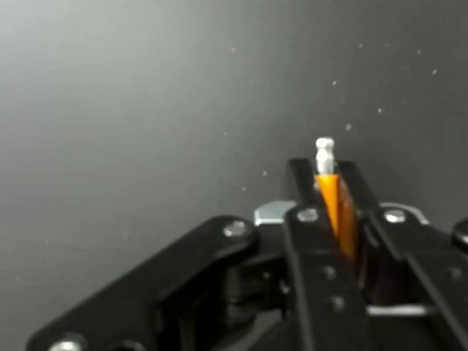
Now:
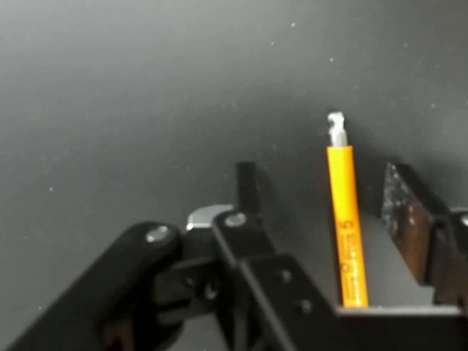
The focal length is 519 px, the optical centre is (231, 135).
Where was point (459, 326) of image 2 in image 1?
on the gripper
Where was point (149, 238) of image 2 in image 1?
on the gripper
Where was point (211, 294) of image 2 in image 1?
on the gripper
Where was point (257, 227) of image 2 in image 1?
on the gripper
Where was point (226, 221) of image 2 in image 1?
on the gripper
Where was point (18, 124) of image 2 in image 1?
out of view
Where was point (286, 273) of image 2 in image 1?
on the gripper
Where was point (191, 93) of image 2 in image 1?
[158, 229]
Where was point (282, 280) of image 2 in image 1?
on the gripper
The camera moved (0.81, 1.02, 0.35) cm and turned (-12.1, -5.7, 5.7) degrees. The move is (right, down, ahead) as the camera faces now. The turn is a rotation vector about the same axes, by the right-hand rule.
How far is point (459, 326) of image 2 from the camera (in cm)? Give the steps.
Same point in image 1: it moves with the camera, so can't triangulate
Depth by eye ≈ 9.3 cm
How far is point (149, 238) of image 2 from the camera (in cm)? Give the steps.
Same point in image 1: it moves with the camera, so can't triangulate
Depth by eye ≈ 11.6 cm
